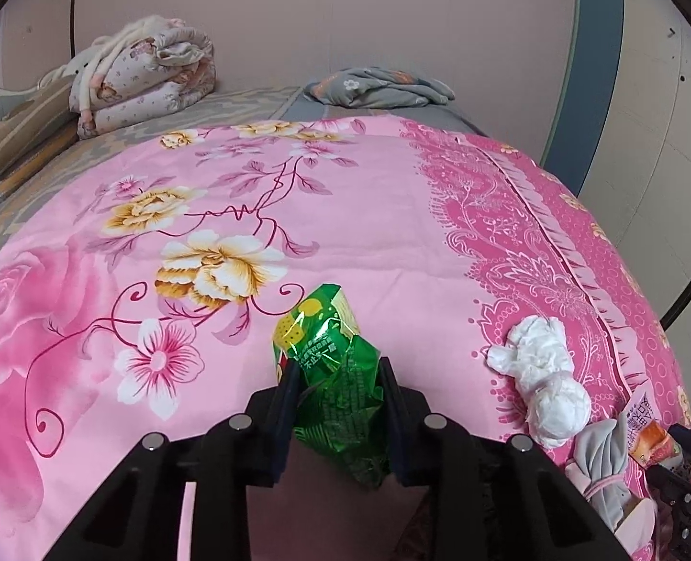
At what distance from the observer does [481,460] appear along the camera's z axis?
0.063 metres

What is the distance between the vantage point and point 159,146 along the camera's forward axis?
40.2 cm

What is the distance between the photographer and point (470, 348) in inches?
6.19

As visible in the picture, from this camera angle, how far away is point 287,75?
118.1 cm

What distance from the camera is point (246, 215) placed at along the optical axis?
24.2 centimetres

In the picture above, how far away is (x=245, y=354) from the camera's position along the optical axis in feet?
0.486

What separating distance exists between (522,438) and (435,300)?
0.403 ft

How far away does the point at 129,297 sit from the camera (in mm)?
167

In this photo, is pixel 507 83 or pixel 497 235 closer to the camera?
pixel 497 235

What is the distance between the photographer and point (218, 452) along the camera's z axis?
0.060m

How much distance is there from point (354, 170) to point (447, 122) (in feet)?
2.077

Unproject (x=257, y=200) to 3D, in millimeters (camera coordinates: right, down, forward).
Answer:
(-83, -76, 261)

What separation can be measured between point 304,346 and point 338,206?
16.8cm

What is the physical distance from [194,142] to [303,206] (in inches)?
12.51

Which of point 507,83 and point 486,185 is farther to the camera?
point 507,83

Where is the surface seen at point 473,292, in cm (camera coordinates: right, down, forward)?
(8.8, 0.8, 18.9)

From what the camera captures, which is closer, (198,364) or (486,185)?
(198,364)

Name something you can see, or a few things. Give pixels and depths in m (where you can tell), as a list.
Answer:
- quilt (146, 72)
- pink floral bedspread (204, 249): 0.206 m
- white wad (541, 376): 0.119 m
- grey cloth (381, 86): 0.797 m
